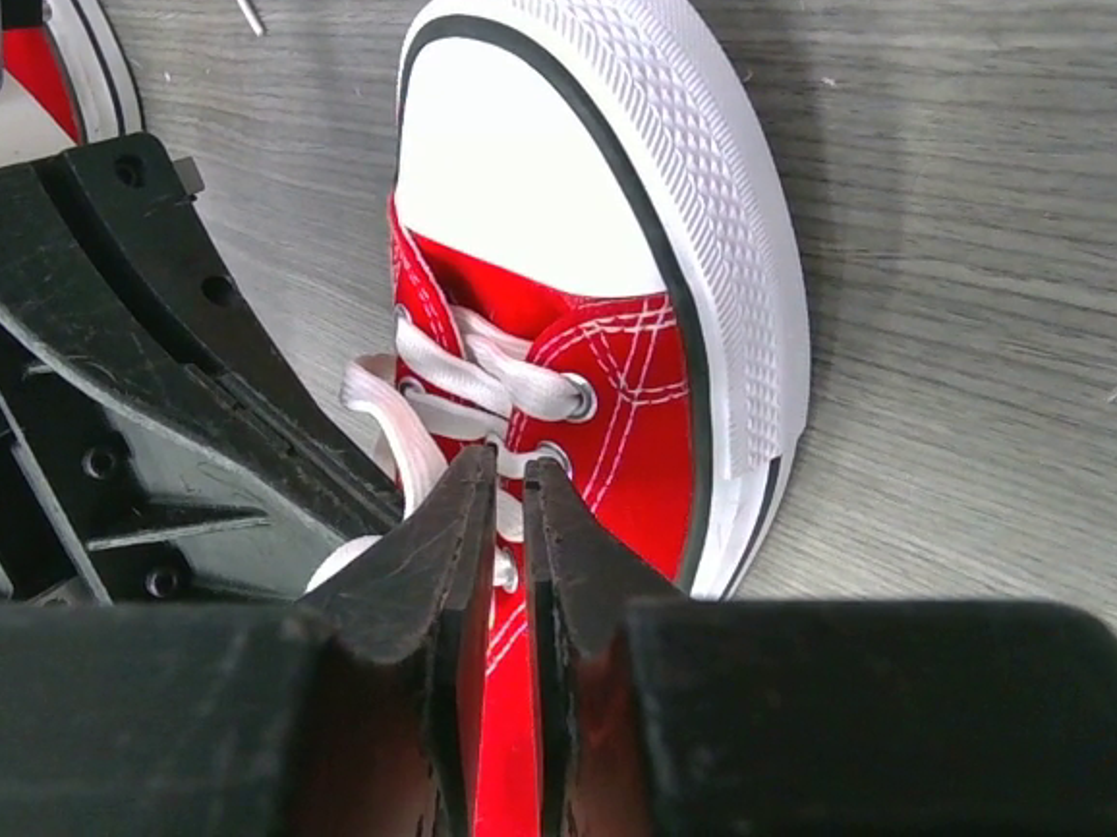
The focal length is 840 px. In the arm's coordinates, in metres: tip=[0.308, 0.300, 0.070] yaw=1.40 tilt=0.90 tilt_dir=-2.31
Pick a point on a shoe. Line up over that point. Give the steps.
Shoe: at (600, 333)
Going straight down, the gripper lands at: (693, 379)
Offset right in the image ≈ 0.009 m, ignoring height (the point only appears left of the landing spot because of the viewpoint)
Offset up in the image ≈ 0.026 m
Image right, in the arm's axes = (cos(yaw), sin(yaw)) = (cos(1.40), sin(1.40)) = (0.170, 0.985)
Image up, in the arm's axes = (-sin(yaw), cos(yaw)) = (-0.985, 0.170)
Move = offset right * image right + offset up * image up = 0.009 * (0.170, 0.985) + 0.026 * (-0.985, 0.170) = (-0.024, 0.013) m
Goal = tip + move = (0.308, 0.300) + (-0.024, 0.013) = (0.284, 0.313) m
Distance to move = sqrt((-0.024)^2 + 0.013^2) = 0.027 m
Lined up before the move (within 0.02 m)? 0.027 >= 0.02, so no
